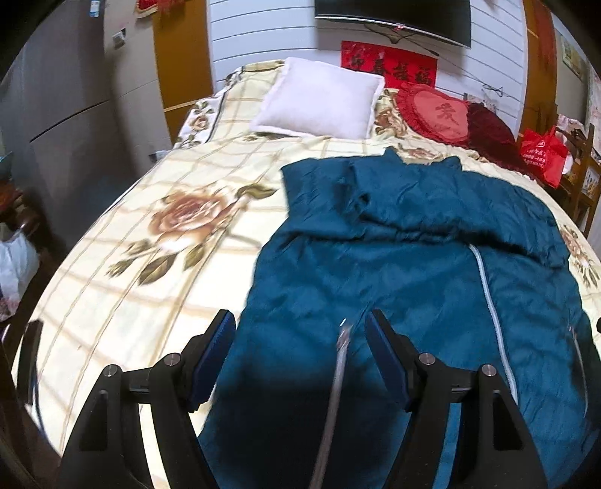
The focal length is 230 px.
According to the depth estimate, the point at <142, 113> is 98 cm from the camera.
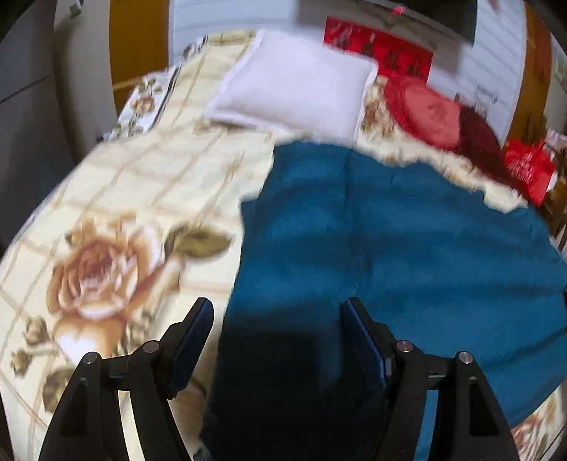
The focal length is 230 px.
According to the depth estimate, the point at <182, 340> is 7 cm from the camera.
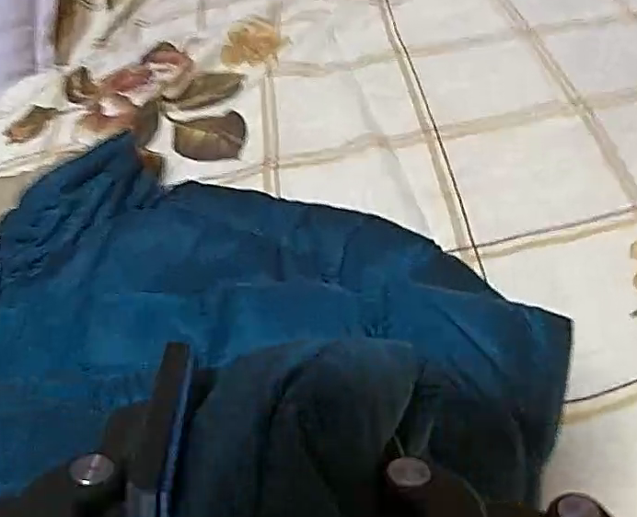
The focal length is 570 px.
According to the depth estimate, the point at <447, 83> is 38 cm from the camera.
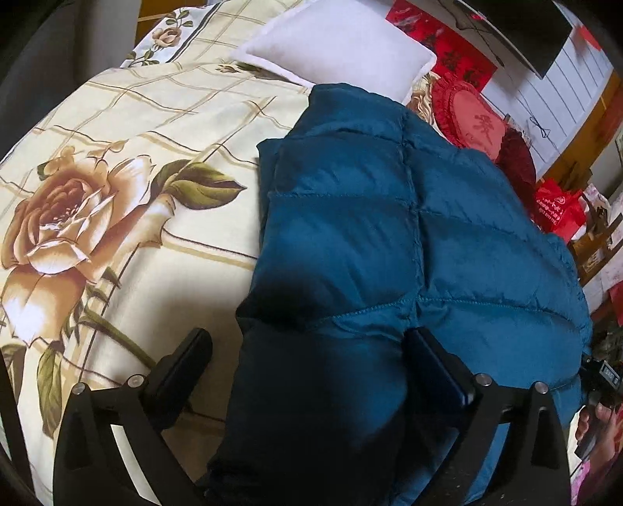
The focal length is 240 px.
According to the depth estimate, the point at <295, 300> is 9 cm from the camera.
